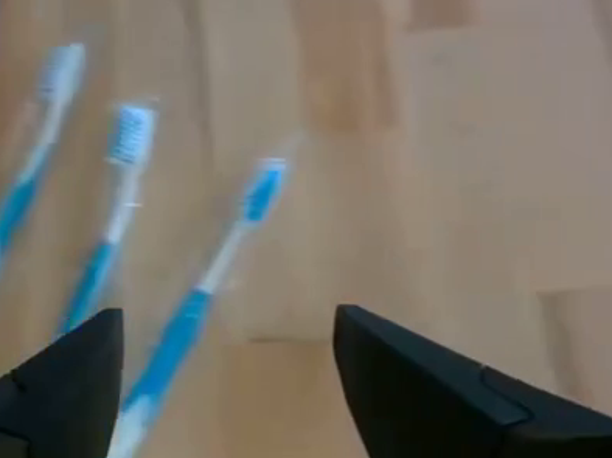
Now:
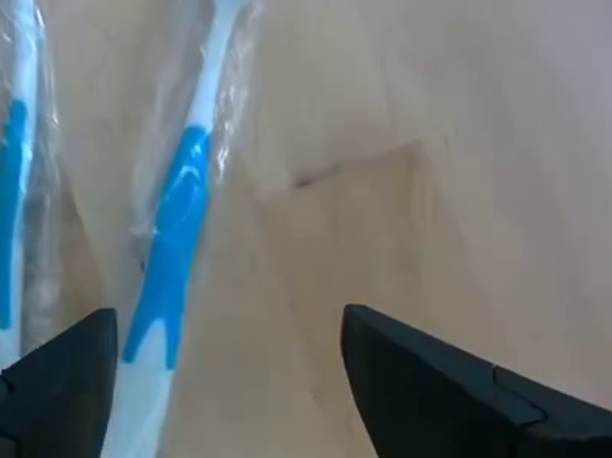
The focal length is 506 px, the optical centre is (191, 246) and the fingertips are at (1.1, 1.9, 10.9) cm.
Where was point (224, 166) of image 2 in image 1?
[212, 317]
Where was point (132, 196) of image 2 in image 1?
[154, 321]
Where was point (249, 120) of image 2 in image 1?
[233, 297]
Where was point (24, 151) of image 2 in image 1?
[102, 271]
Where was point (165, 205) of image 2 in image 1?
[170, 330]
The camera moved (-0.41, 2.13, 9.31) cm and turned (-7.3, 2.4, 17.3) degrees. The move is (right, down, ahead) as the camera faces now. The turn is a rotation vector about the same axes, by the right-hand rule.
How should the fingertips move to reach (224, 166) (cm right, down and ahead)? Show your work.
Match in image 1: (212, 317)
Lens distortion: small
With the camera's turn undone = (212, 317) rotated by (7.3, -2.4, -17.3) degrees = (201, 247)
Disparity in y = 247 - 166 = 81 px
Pixels from centre = 247 - 246 = 1 px
Depth = (focal length * move down - pixels from centre * move ahead) / disparity = (506 * 2.13 - 1 * 9.31) / 81 = (1077.78 - 9.31) / 81 = 1068.47 / 81 = 13.2 cm
Right of the camera = (x - centre x) * depth / focal length = (224 - 191) * 13.2 / 506 = 0.9 cm
Down from the camera = (y - centre y) * depth / focal length = (166 - 246) * 13.2 / 506 = -2.1 cm
From the fingertips = (right, down, depth) - fingertips = (0.9, -2.1, 13.2) - (1.1, 1.9, 10.9) = (-0.2, -4.0, 2.3) cm
If I closed now, would that point be between the fingertips? no
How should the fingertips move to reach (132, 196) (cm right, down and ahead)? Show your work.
Match in image 1: (154, 321)
Lens distortion: small
With the camera's turn undone = (154, 321) rotated by (7.3, -2.4, -17.3) degrees = (148, 268)
Disparity in y = 268 - 196 = 72 px
Pixels from centre = 268 - 246 = 22 px
Depth = (focal length * move down - pixels from centre * move ahead) / disparity = (506 * 2.13 - 22 * 9.31) / 72 = (1077.78 - 204.82) / 72 = 872.96 / 72 = 12.1 cm
Right of the camera = (x - centre x) * depth / focal length = (132 - 191) * 12.1 / 506 = -1.4 cm
Down from the camera = (y - centre y) * depth / focal length = (196 - 246) * 12.1 / 506 = -1.2 cm
From the fingertips = (right, down, depth) - fingertips = (-1.4, -1.2, 12.1) - (1.1, 1.9, 10.9) = (-2.5, -3.1, 1.2) cm
If I closed now, would that point be between the fingertips? no
